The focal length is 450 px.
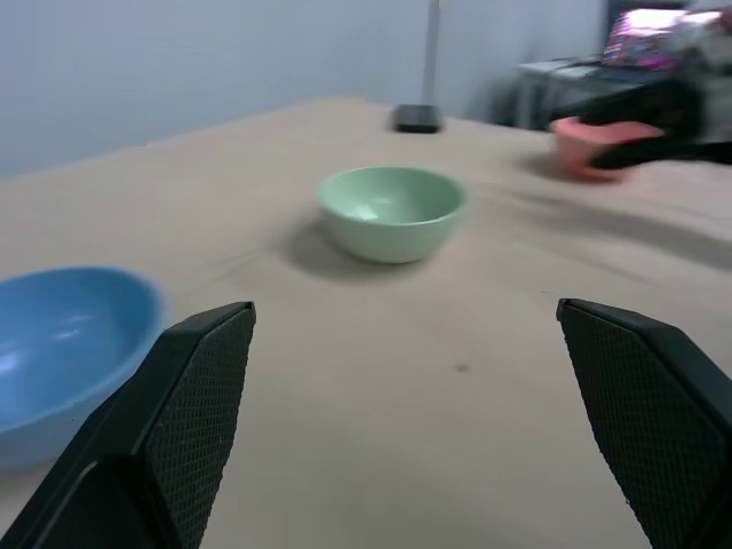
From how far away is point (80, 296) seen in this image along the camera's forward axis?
0.280m

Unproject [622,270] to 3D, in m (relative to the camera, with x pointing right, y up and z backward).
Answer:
(0.226, 0.005, -0.394)

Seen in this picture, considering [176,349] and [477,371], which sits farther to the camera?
[477,371]

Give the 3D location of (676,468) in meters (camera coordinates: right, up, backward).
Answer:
(0.045, -0.028, -0.064)

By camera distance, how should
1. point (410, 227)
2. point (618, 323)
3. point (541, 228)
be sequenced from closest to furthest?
1. point (618, 323)
2. point (410, 227)
3. point (541, 228)

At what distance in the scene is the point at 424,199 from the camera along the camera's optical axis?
1.404ft

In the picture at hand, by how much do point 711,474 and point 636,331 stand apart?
0.082 ft

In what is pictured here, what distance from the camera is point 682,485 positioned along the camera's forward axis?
63 mm

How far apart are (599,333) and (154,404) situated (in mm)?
78

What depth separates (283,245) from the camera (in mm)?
413

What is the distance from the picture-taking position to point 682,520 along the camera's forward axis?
0.063 meters

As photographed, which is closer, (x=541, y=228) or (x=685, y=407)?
(x=685, y=407)

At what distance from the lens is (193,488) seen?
6.7cm

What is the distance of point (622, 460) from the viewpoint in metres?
0.077

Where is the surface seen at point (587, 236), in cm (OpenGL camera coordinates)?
(21.8, 4.0, -44.3)

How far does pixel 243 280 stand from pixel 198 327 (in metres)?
0.297

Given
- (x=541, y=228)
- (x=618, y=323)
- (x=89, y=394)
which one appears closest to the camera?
(x=618, y=323)

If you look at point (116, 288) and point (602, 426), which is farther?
point (116, 288)

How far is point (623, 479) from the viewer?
0.076 m

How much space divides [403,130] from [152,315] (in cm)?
59.5

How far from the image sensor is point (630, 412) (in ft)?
0.245

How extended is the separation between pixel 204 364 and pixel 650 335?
0.242 feet

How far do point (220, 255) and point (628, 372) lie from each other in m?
0.367
